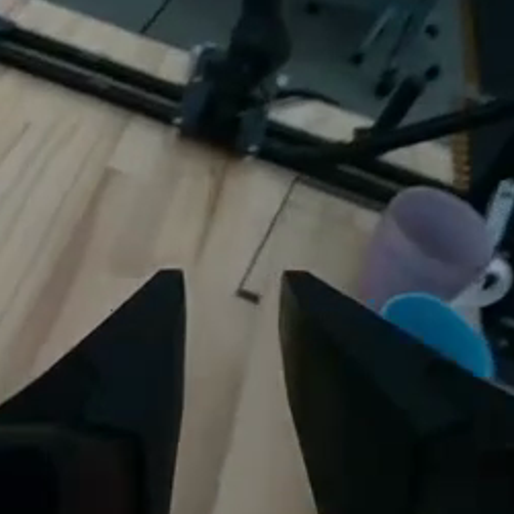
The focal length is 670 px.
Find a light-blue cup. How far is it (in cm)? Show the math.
Pixel: (416, 312)
Opposite edges: (394, 297), (492, 361)
Span in the image = √((492 - 394)² + (361 - 297)²) = 117 px
True span ≈ 7.3 cm
Distance from the camera = focal length · true span / span in the image = 670 · 7.3 / 117 = 41.8 cm
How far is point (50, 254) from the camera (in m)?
0.709
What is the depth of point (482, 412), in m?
0.062
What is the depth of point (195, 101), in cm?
89.4
